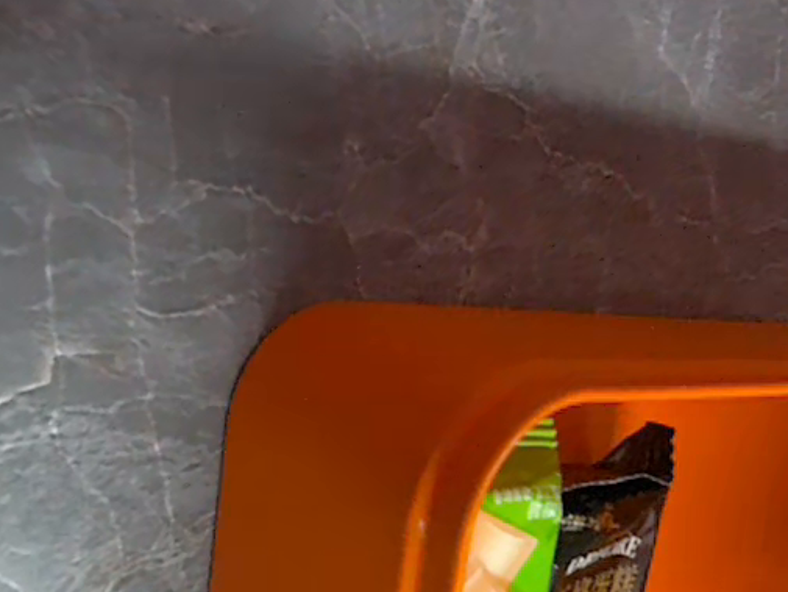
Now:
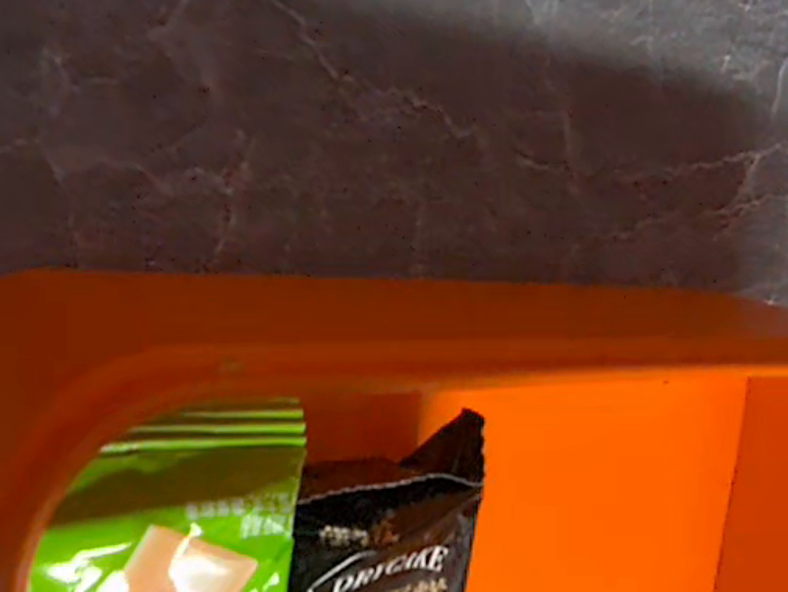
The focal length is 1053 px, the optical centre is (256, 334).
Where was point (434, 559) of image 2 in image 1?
[631, 548]
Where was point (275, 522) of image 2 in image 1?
[550, 508]
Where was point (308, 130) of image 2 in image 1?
[527, 198]
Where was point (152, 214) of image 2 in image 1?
[415, 270]
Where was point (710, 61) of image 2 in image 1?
out of view
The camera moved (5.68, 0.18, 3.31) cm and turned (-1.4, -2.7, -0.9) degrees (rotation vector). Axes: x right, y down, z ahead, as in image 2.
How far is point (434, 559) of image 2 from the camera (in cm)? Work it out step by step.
Same point in image 1: (631, 548)
Lens distortion: small, but non-square pixels can throw off triangulation
Depth ≈ 18.2 cm
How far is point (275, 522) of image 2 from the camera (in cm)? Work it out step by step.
Same point in image 1: (550, 508)
Lens distortion: small, but non-square pixels can throw off triangulation
Depth ≈ 14.9 cm
